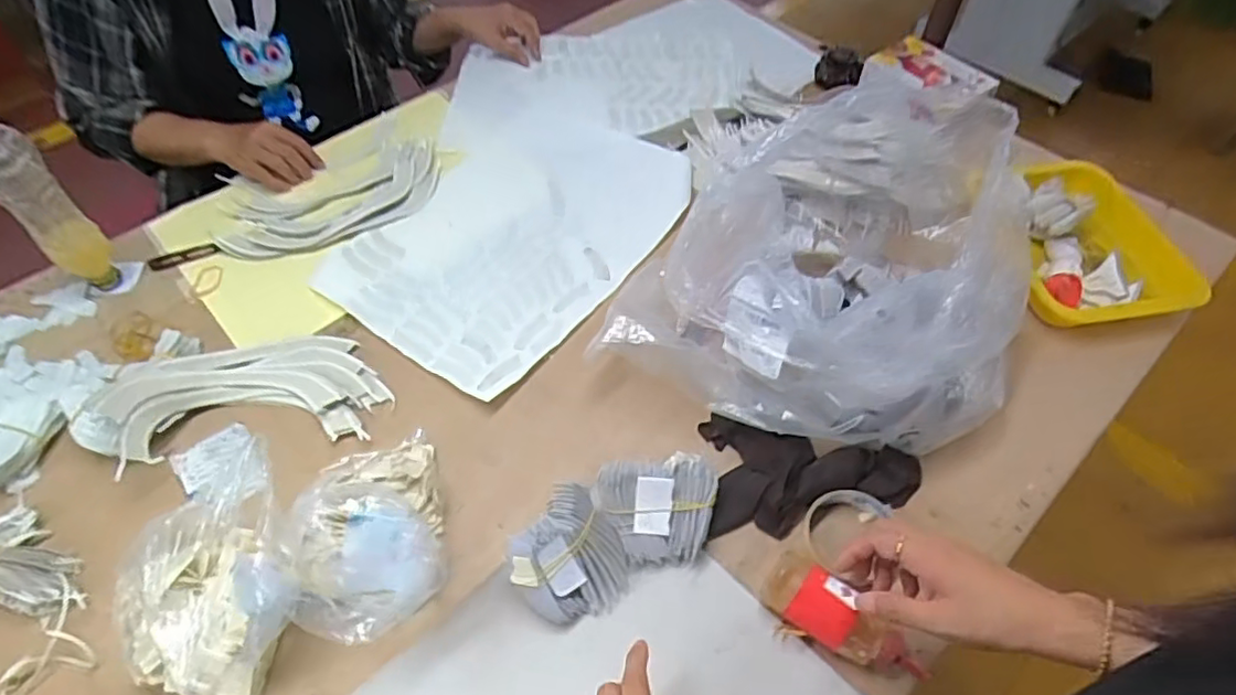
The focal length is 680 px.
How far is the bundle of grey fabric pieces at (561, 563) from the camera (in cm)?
59.0
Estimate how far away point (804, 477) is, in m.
0.641
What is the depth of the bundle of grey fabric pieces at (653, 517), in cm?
61.8
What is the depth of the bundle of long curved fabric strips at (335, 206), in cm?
89.6
